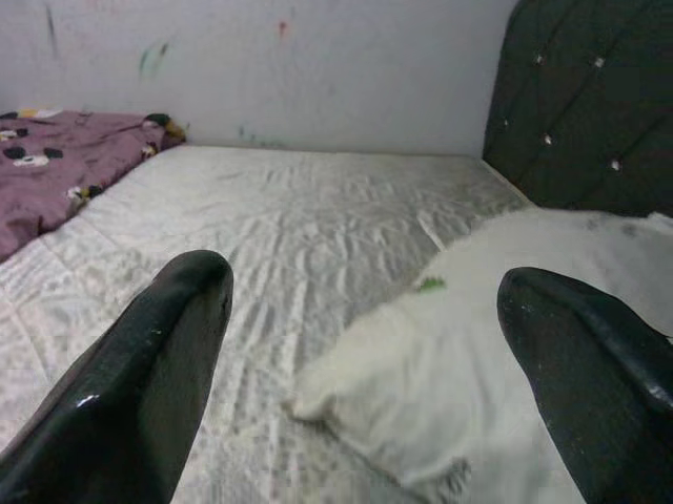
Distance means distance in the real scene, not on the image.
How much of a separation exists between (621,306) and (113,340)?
0.085m

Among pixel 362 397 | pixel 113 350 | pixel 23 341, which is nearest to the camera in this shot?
pixel 113 350

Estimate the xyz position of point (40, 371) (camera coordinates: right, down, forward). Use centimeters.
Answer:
(-35.5, 14.2, 50.9)

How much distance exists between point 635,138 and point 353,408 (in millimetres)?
711

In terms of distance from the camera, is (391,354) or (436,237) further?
(436,237)

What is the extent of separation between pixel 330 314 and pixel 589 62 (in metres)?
0.761

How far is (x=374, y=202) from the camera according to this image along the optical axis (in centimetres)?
105.4

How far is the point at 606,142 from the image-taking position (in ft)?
2.693

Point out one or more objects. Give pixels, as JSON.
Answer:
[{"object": "pillow", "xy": [504, 357]}]

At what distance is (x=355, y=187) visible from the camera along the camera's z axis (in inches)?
45.29

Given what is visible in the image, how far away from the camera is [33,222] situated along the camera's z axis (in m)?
0.817

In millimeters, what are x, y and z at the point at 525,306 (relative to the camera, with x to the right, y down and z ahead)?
(41, 12, 93)

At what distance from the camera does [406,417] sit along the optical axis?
1.185 ft

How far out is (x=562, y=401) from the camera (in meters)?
0.079

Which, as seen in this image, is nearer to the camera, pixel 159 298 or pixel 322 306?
pixel 159 298

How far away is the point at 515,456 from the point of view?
0.304 metres

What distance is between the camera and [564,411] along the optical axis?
78 millimetres

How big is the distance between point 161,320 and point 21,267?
0.822 meters
